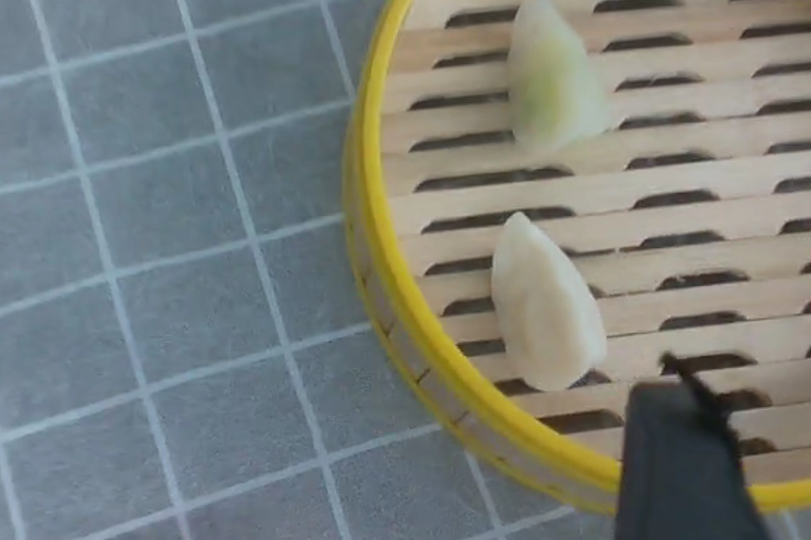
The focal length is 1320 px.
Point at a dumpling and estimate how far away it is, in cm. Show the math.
Location: (548, 314)
Opposite edges: (508, 221), (573, 383)
Apparent size = sqrt((573 - 508)^2 + (383 - 221)^2) = 175 px
Real size: about 5.5 cm
Depth = focal length * real size / apparent size = 1320 * 5.5 / 175 = 41.5 cm
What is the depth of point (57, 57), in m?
0.467
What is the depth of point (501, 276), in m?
0.420
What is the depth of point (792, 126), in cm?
45.4
